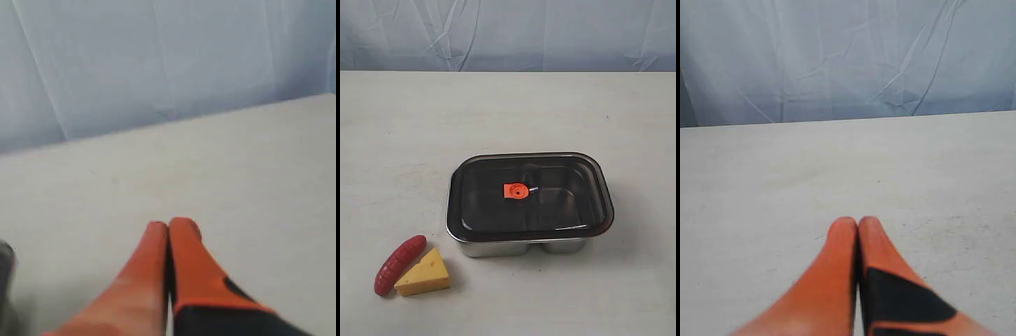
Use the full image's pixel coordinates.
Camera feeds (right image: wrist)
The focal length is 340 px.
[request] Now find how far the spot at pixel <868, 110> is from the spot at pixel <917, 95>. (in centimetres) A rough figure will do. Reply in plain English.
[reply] As the crow flies, the spot at pixel <917, 95> to the spot at pixel <868, 110> is 11 cm.
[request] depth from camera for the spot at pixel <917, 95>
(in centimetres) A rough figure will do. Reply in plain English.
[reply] The estimated depth of the spot at pixel <917, 95> from the camera is 73 cm.
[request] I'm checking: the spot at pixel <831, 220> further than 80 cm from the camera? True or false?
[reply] false
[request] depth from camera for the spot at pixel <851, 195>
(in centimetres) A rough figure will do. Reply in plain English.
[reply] In this image, the depth of the spot at pixel <851, 195> is roughly 47 cm.
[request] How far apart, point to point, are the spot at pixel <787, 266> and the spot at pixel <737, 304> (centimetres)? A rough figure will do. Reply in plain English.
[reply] Measured point to point, the spot at pixel <787, 266> and the spot at pixel <737, 304> are 6 cm apart.
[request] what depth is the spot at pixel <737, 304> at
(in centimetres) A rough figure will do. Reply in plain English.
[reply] The estimated depth of the spot at pixel <737, 304> from the camera is 34 cm.
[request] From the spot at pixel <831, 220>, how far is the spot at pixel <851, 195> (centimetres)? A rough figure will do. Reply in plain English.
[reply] Straight-line distance, the spot at pixel <831, 220> to the spot at pixel <851, 195>: 6 cm.
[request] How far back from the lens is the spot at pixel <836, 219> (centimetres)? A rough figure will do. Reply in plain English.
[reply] The spot at pixel <836, 219> sits 43 cm from the camera.
